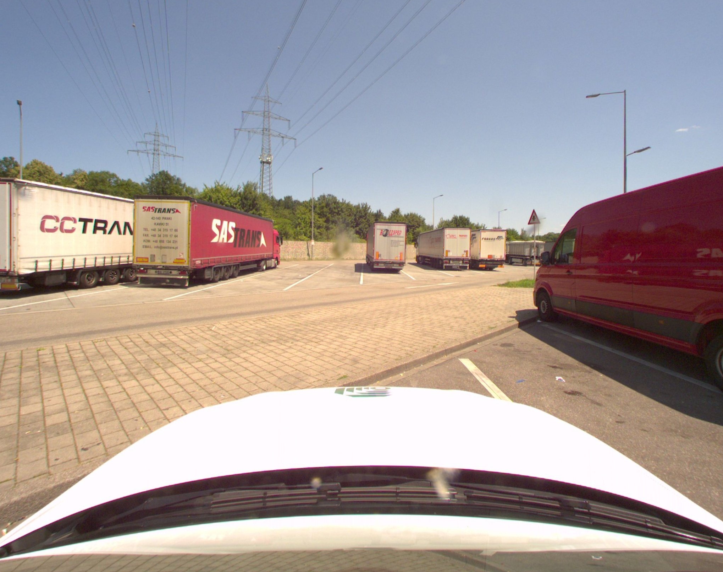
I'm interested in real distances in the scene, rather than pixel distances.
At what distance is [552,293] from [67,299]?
15076mm

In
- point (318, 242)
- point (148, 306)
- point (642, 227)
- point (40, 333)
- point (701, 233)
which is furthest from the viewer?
point (318, 242)

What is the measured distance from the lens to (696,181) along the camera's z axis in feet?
13.7

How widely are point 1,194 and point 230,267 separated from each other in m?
9.94

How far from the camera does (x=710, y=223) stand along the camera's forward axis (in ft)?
13.0

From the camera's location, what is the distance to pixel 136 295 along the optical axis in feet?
43.7

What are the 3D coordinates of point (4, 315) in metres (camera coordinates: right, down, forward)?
(-9.71, 0.77, 9.30)

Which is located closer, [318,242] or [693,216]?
[693,216]

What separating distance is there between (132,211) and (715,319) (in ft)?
58.4

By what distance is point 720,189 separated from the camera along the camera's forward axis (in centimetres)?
386

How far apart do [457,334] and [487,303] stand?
435 centimetres

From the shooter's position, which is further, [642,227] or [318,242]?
[318,242]

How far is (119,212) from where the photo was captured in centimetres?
1582

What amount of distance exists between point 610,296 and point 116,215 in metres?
18.8

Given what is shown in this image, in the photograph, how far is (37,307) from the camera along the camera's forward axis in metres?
10.5

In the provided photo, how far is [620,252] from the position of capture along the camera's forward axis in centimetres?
550

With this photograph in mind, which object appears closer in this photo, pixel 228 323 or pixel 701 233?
pixel 701 233

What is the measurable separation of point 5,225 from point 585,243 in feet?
55.0

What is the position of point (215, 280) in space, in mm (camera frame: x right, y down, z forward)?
(-7584, -313, 17761)

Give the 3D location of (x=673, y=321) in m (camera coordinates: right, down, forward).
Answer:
(3.94, 0.43, 4.46)

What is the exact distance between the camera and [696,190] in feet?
13.7

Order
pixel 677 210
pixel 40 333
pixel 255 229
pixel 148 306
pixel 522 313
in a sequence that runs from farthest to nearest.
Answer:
pixel 255 229 > pixel 148 306 > pixel 522 313 > pixel 40 333 > pixel 677 210

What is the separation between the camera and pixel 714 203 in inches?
155
